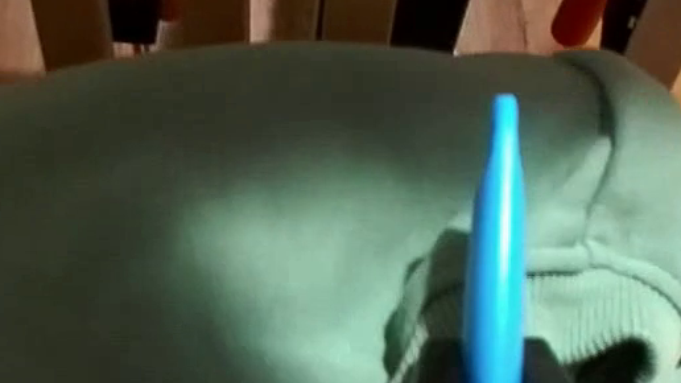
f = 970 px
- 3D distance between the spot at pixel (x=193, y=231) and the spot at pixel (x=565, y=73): 0.084 m
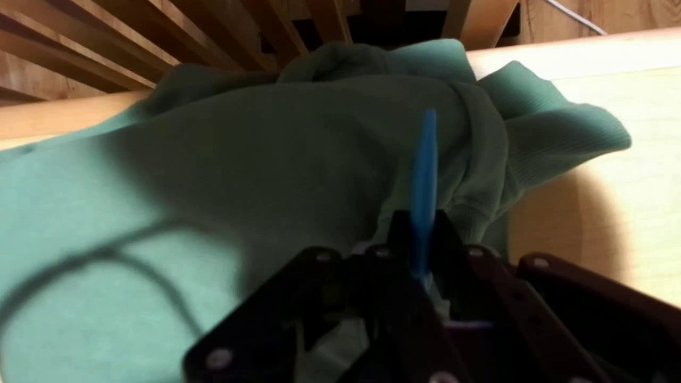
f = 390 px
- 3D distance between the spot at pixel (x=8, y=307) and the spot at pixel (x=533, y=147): 0.275 m
